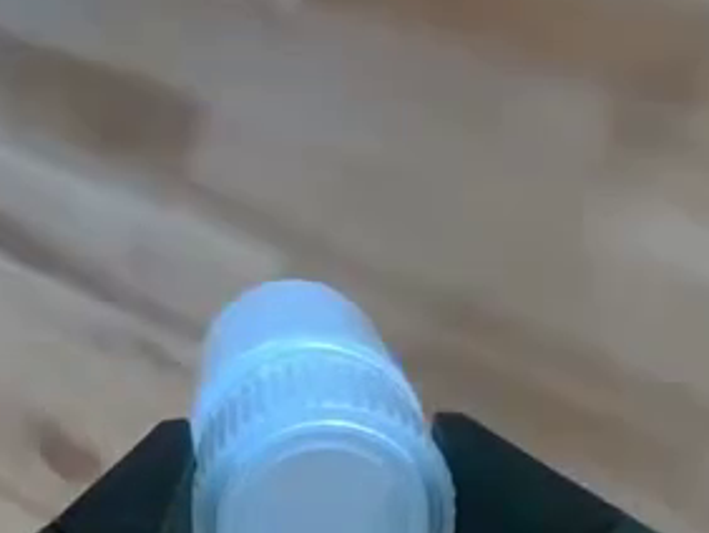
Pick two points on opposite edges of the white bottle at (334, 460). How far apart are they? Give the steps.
Real size: about 2.8 cm
Endpoints: (194, 460), (443, 460)
Size in pixels = 443 - 194 = 249 px
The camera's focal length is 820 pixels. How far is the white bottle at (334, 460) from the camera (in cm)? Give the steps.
Depth = focal length * real size / size in pixels = 820 * 2.8 / 249 = 9.2 cm
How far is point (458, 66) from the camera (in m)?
0.272
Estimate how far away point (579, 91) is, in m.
0.260
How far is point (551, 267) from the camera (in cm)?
26.5
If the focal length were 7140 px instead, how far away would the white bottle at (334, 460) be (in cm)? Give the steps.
Depth = focal length * real size / size in pixels = 7140 * 2.8 / 249 = 80.3 cm
